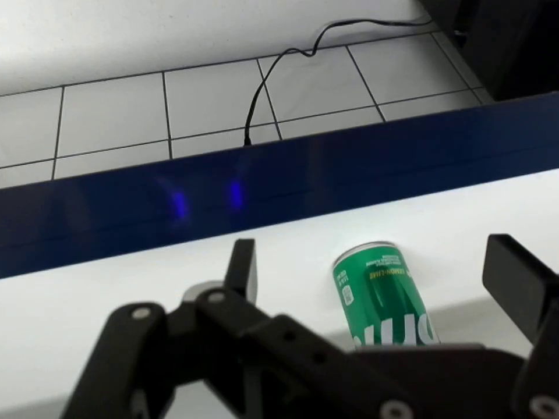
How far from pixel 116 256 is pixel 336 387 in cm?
22.1

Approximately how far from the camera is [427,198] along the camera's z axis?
11.42 inches

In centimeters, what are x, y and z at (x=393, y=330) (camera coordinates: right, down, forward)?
(7.5, 8.0, 28.0)

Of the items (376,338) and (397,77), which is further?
(397,77)

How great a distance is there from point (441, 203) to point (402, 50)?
0.738 metres

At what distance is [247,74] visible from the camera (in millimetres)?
895

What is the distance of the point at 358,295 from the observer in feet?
0.991

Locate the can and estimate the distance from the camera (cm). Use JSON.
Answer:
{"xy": [382, 291], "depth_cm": 29.6}

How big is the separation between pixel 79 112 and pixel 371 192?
29.17 inches

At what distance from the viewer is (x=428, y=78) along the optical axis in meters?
0.876

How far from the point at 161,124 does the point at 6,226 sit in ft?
1.865

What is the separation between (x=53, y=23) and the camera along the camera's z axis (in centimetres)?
77.9

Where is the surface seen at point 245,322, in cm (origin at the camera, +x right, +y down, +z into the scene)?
(-0.8, 2.7, 10.3)

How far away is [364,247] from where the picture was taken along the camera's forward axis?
12.64 inches

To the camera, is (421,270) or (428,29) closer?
(421,270)

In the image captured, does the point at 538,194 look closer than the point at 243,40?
Yes

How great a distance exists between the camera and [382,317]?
0.286m

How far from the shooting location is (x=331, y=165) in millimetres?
301
